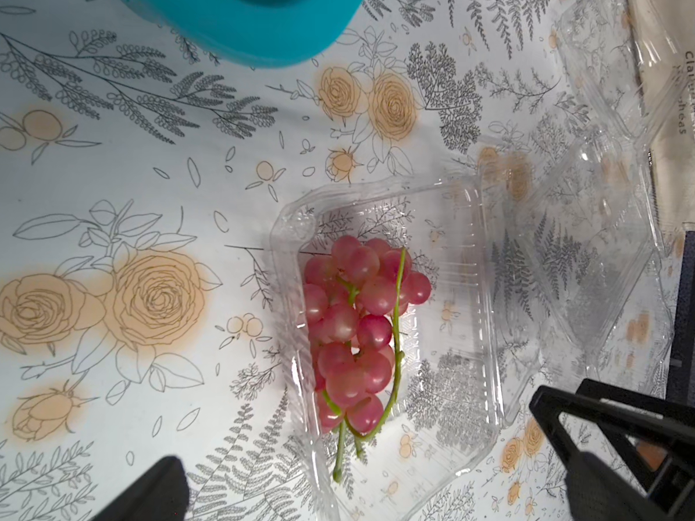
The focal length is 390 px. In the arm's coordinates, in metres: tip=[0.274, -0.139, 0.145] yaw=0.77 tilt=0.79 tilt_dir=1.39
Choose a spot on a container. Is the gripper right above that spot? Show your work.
Container: at (437, 434)
Going straight down, the gripper lands at: (207, 349)
Offset right in the picture ≈ 0.167 m
Offset up in the picture ≈ -0.092 m
Picture right, in the arm's axes = (cos(yaw), sin(yaw)) = (cos(0.77), sin(0.77)) = (0.718, 0.696)
Picture up, in the arm's axes = (-sin(yaw), cos(yaw)) = (-0.696, 0.718)
Move = offset right * picture right + offset up * picture up = 0.167 * (0.718, 0.696) + (-0.092) * (-0.696, 0.718) = (0.184, 0.050) m
New position = tip + move = (0.274, -0.139) + (0.184, 0.050) = (0.458, -0.089) m
Distance to move = sqrt(0.184^2 + 0.050^2) = 0.191 m
Lined up (within 0.02 m)? 0.191 >= 0.02, so no
